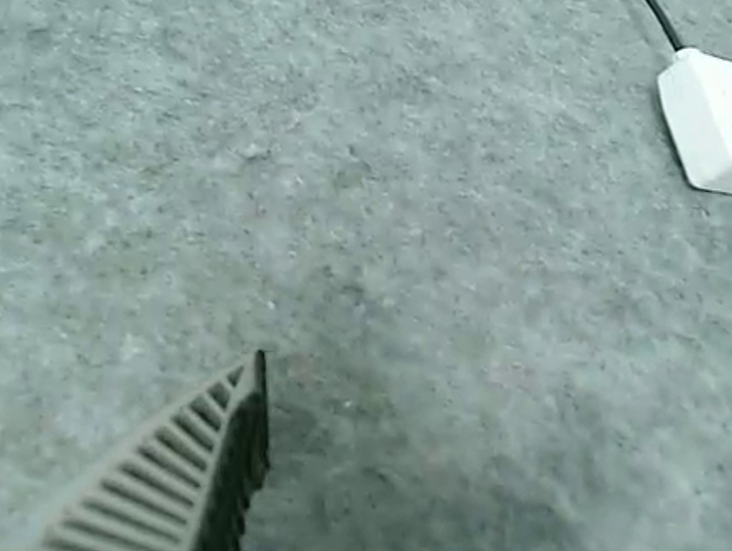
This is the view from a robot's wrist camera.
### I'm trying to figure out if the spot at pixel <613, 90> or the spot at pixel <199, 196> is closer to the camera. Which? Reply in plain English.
The spot at pixel <199, 196> is the nearer one.

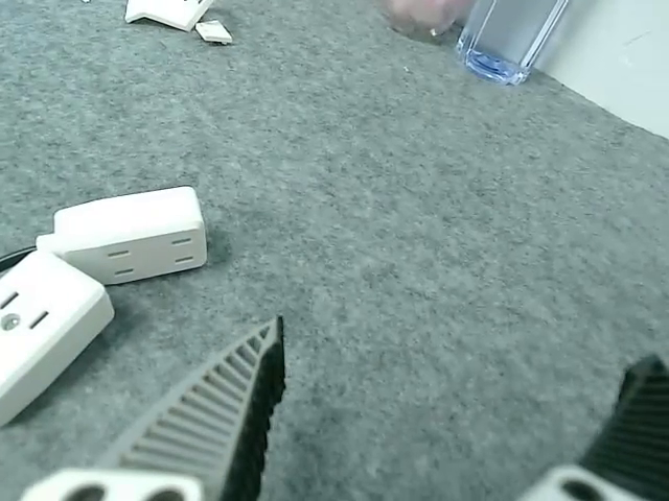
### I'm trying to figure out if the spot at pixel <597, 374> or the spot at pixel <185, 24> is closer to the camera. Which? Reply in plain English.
The spot at pixel <597, 374> is the nearer one.

